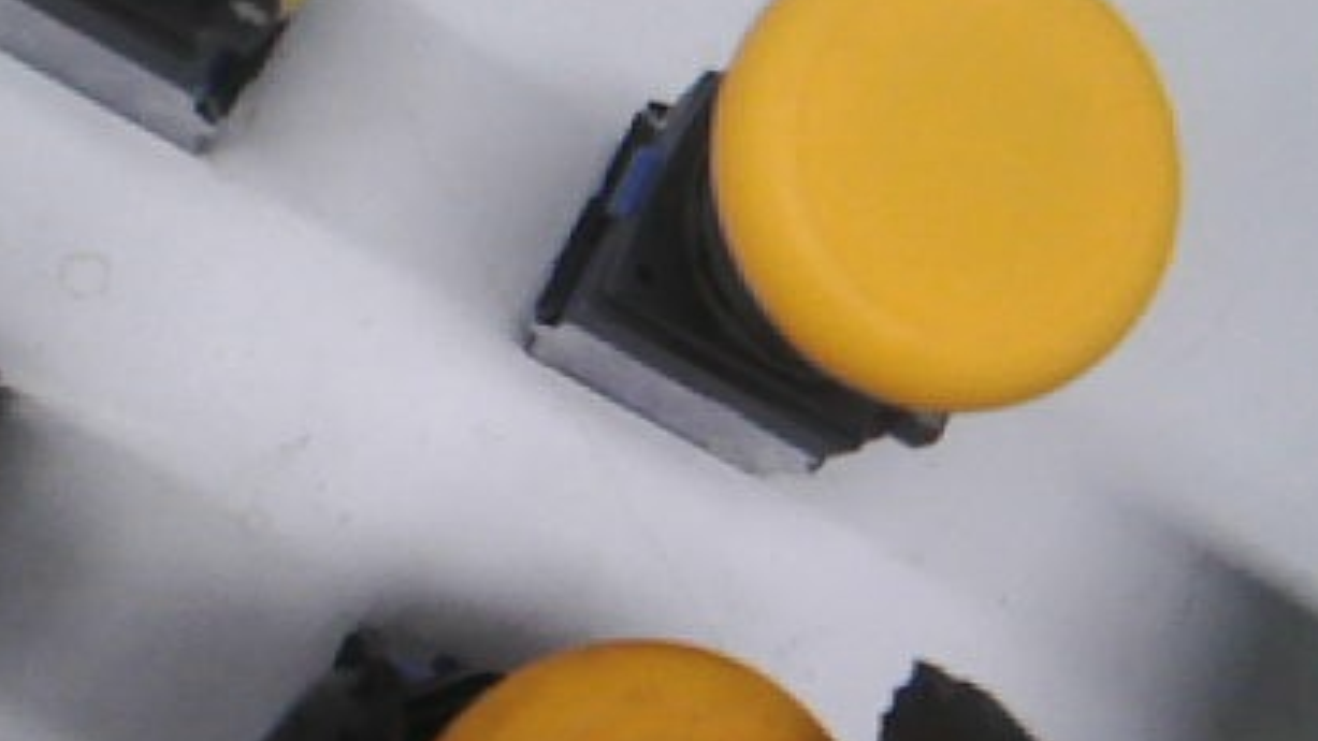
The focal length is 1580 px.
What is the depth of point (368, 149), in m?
0.187
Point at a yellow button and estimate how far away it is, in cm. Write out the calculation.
Position in the image: (945, 149)
Edges: (783, 332), (1109, 6)
Apparent size = √((1109 − 783)² + (332 − 6)²) = 461 px
Physical size ≈ 3.8 cm
Distance from the camera = focal length × physical size ÷ apparent size = 1580 × 3.8 ÷ 461 = 13.0 cm
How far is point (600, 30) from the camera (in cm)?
19.6
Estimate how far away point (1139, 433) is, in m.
0.209
